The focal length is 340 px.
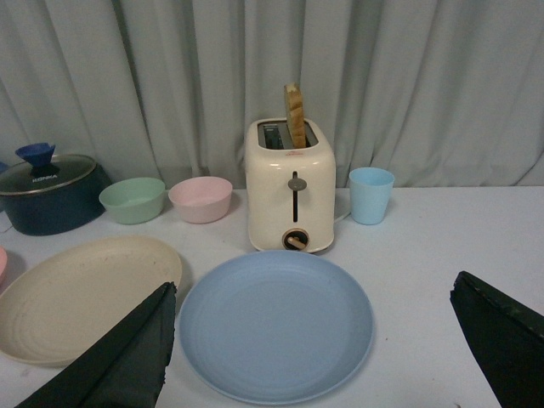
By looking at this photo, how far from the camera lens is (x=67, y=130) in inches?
25.67

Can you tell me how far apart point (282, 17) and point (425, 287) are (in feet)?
1.52

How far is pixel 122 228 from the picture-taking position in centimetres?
61.3

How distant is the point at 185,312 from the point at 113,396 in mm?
352

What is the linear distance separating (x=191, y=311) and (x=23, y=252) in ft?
1.17

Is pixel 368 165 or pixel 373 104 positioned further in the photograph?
pixel 368 165

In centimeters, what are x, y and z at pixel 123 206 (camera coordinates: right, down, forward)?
(-26.5, -0.4, 60.0)

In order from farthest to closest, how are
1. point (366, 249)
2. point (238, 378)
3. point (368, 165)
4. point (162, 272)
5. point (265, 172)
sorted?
point (368, 165), point (366, 249), point (162, 272), point (265, 172), point (238, 378)

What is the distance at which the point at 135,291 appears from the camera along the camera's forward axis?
0.46 metres

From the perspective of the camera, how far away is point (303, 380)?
0.34 meters

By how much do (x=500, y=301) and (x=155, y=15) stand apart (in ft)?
1.99

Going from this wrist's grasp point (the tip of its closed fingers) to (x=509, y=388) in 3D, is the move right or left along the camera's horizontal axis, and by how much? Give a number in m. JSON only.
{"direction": "right", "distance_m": 0.048}

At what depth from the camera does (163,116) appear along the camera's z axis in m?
0.64

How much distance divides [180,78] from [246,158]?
215 millimetres

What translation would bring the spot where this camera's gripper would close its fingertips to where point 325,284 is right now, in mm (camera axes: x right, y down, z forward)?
(64, 80, 356)

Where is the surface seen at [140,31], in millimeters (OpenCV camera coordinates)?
(-219, -294, 557)

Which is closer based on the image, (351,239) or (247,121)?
(351,239)

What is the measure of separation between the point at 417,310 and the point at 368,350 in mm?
116

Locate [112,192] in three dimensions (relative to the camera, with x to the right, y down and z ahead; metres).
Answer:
(-0.309, -0.030, 0.651)

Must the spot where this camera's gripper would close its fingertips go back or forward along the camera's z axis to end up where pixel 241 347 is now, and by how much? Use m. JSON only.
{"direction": "forward", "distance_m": 0.280}

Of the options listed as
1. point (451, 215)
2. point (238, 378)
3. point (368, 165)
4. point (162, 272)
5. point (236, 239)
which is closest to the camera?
point (238, 378)

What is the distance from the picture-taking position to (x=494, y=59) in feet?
1.84

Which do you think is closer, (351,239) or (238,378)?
(238,378)

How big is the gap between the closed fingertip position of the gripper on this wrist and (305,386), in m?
0.28

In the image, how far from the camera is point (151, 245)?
53.0 cm

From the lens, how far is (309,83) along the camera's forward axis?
0.58m

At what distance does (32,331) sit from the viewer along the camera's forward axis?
0.41 metres
